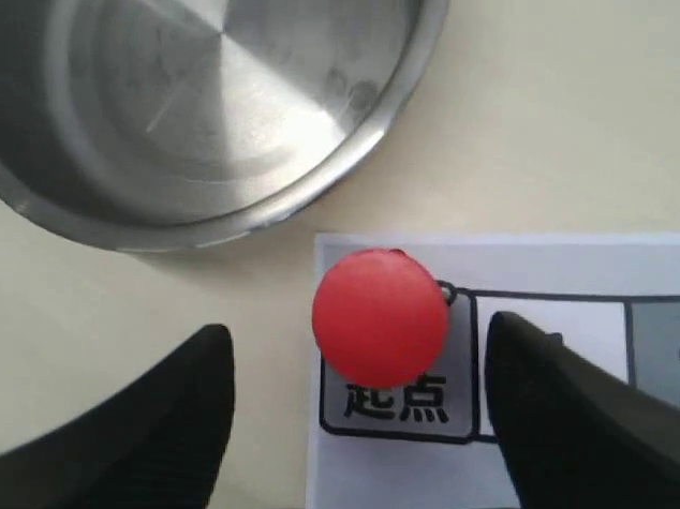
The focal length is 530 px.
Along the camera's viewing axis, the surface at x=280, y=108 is 0.20 m out.
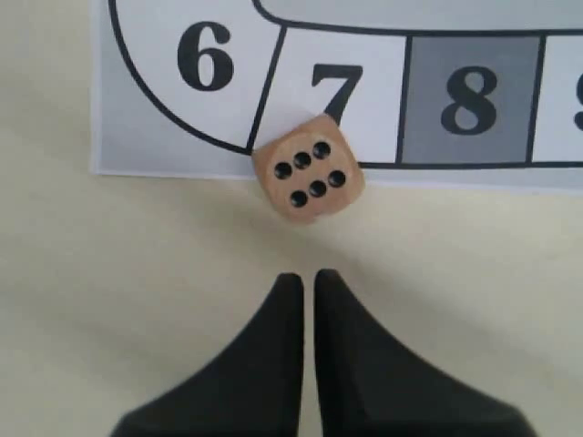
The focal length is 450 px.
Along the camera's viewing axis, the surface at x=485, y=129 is 0.16 m out.
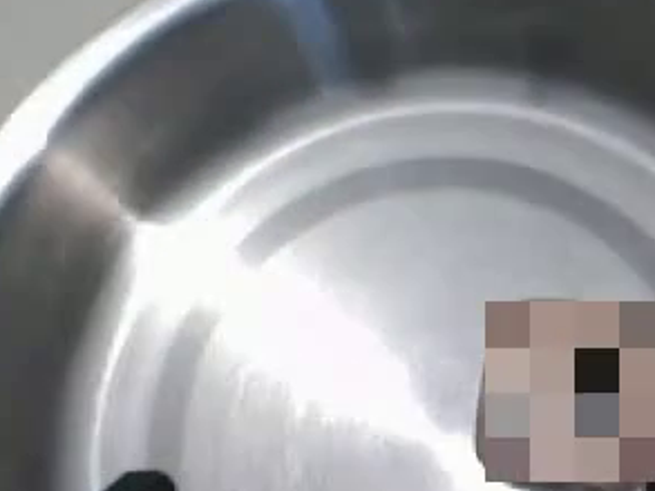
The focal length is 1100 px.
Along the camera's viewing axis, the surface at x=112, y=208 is 0.22 m out.
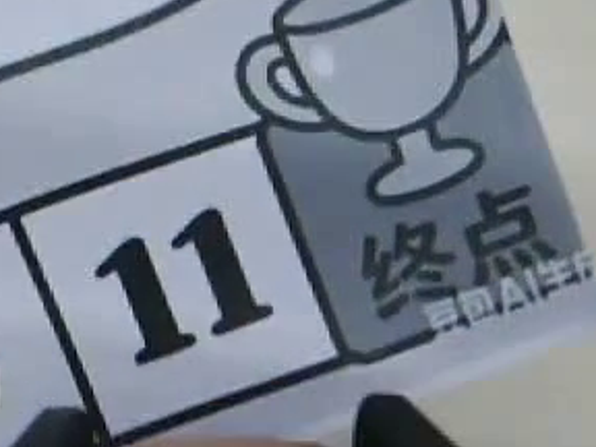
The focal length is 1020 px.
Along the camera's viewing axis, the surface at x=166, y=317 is 0.18 m out.
